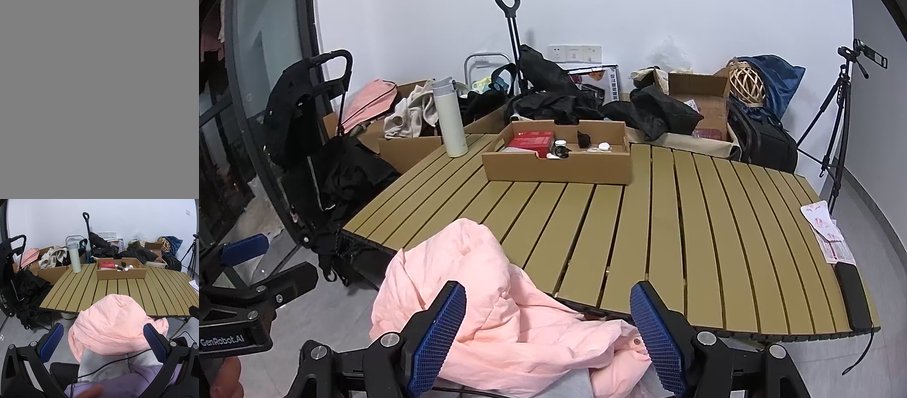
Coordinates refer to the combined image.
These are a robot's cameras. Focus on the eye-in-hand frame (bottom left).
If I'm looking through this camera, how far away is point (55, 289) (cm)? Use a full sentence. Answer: Point (55, 289) lies at roughly 53.2 cm from the camera.
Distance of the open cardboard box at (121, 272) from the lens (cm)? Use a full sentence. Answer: In camera coordinates, the open cardboard box at (121, 272) has a depth of 52.4 cm.
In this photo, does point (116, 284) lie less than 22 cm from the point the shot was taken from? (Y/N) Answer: N.
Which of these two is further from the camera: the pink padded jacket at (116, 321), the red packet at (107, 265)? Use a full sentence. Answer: Depth comparison of the pink padded jacket at (116, 321) and the red packet at (107, 265): the farther is the red packet.
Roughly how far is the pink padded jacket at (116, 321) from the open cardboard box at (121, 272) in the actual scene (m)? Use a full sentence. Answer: Between the pink padded jacket at (116, 321) and the open cardboard box at (121, 272), the distance is 0.341 m.
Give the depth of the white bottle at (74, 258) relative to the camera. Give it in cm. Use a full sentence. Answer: From where the picture was taken, the white bottle at (74, 258) is about 58.4 cm away.
